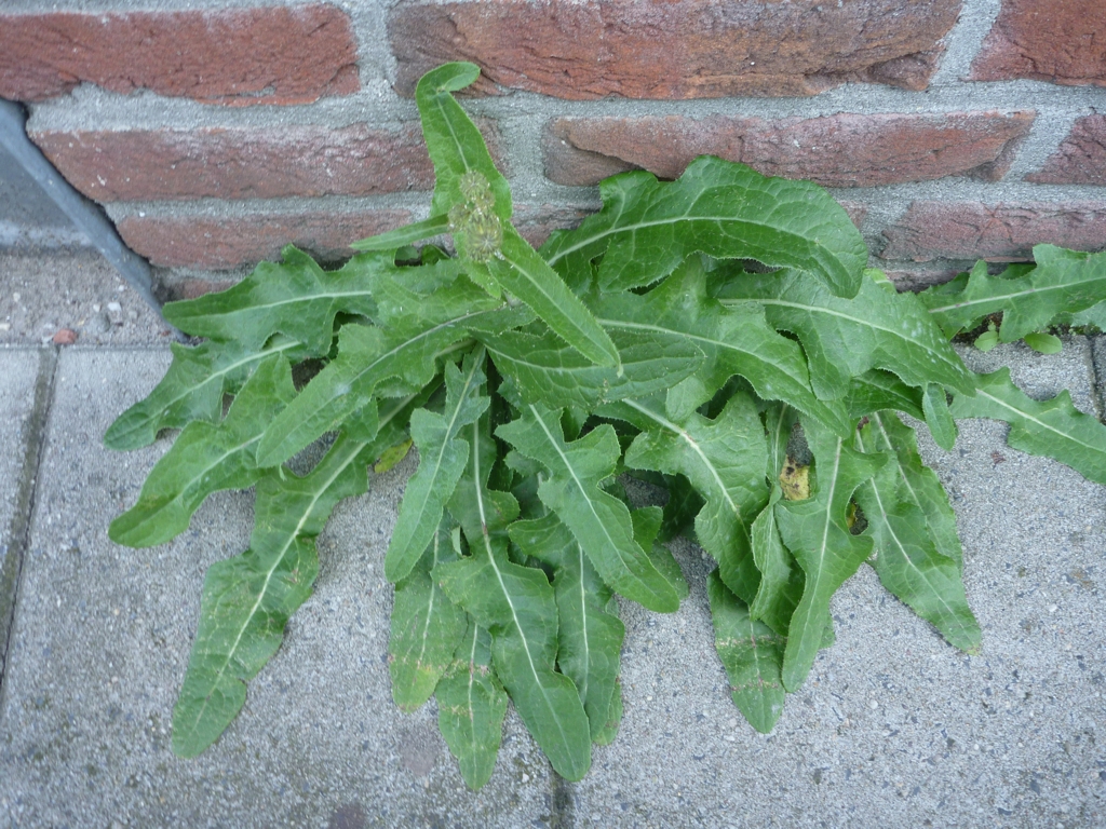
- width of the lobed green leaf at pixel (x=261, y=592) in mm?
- 41 mm
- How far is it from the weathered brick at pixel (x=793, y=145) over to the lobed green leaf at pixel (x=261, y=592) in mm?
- 296 mm
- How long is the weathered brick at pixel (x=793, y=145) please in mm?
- 193 mm
